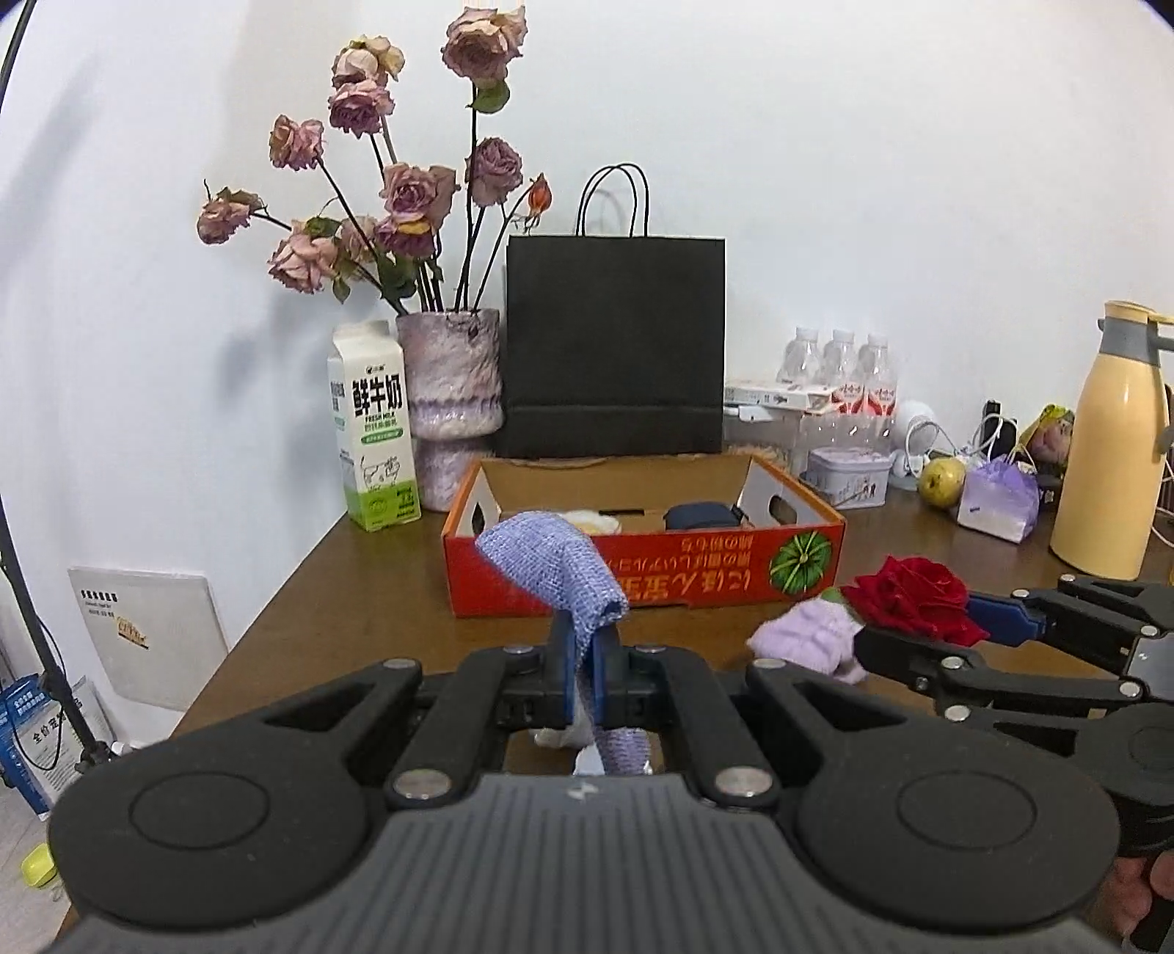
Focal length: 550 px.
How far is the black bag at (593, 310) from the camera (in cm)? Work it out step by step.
True span ≈ 24.8 cm
Edge pixels: (505, 309), (724, 312)
Span in pixels = √((724 - 505)² + (312 - 309)²) = 219 px
Depth = focal length × true span / span in pixels = 550 × 24.8 / 219 = 62.3 cm
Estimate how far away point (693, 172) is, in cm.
64.7
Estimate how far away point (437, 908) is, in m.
0.04
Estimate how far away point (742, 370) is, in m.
0.74
